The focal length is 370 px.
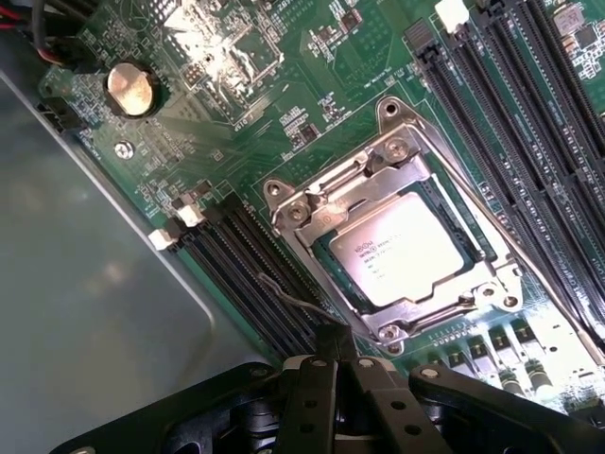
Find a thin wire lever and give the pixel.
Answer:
(289, 298)

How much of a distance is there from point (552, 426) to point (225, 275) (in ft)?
0.44

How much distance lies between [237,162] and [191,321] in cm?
7.7

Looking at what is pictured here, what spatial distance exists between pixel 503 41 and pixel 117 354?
0.17 meters

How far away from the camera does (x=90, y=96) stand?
0.16m

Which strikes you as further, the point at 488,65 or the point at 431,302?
the point at 431,302

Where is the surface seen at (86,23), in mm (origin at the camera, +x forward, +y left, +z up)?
(145, 85, 82)

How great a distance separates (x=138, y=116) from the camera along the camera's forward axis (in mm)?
151

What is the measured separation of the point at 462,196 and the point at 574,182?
0.120 feet

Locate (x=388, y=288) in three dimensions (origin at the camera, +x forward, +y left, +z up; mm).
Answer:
(156, -36, -24)

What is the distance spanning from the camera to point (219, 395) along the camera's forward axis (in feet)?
0.30

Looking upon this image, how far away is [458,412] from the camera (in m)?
0.09

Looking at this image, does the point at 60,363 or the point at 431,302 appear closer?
the point at 60,363

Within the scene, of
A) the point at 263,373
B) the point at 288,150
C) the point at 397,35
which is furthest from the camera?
the point at 288,150

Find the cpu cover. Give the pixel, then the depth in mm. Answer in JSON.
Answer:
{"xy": [311, 204], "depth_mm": 151}

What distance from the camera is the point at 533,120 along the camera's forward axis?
12.4 centimetres

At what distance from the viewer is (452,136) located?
132 mm

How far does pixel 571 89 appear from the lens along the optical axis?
0.12 m

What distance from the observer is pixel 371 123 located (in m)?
0.14
